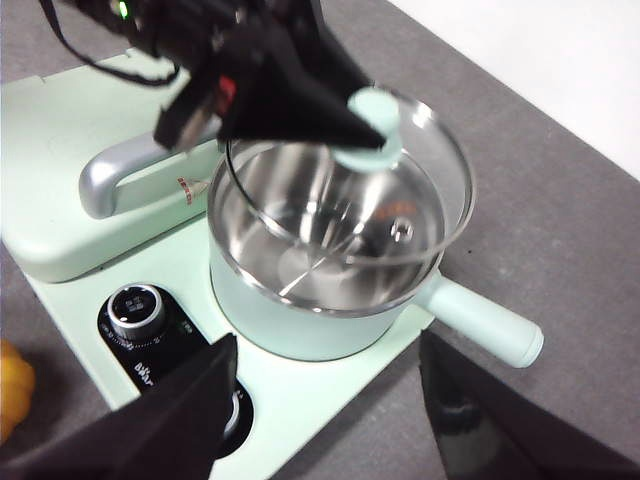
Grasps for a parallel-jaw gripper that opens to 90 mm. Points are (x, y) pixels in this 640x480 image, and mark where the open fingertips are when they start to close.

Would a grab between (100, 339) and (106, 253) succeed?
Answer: No

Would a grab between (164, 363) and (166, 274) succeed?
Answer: No

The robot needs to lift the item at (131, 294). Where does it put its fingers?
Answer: [[130, 365], [140, 275]]

